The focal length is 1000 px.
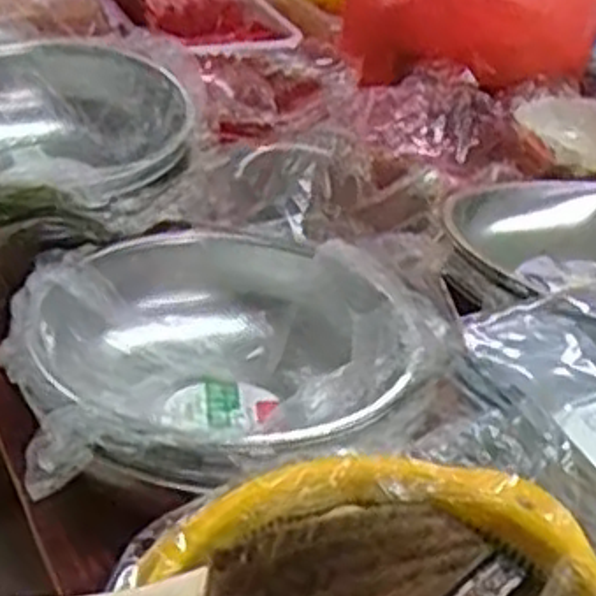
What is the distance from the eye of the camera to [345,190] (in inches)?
42.32

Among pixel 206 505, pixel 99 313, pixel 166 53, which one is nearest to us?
pixel 206 505

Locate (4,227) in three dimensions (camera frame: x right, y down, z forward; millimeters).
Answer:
(-231, -55, 797)

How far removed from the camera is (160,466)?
624 millimetres

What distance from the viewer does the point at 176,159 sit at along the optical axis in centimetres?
86.5

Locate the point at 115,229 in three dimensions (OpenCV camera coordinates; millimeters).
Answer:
(-153, -57, 847)

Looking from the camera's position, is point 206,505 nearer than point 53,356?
Yes

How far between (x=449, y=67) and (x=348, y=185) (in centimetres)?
28.7

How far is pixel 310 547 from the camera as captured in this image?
18.17 inches

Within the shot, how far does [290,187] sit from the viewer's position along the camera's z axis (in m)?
1.041

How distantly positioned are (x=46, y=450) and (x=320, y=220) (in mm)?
530

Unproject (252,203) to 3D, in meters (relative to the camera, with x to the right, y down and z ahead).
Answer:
(-0.047, -0.097, 1.029)

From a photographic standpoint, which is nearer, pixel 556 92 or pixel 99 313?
pixel 99 313

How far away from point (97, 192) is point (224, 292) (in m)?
0.133

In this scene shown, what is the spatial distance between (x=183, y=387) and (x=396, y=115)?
1.808ft

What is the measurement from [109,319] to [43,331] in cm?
8.5

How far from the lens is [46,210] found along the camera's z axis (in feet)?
2.611

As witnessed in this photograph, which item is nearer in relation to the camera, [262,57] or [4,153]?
[4,153]

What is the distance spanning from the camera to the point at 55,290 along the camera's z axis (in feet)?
2.490

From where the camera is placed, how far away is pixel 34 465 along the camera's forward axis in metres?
0.589

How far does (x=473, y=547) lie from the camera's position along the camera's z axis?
1.842 ft

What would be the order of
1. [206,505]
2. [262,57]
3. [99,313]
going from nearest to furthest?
1. [206,505]
2. [99,313]
3. [262,57]

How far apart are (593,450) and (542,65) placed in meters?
0.816
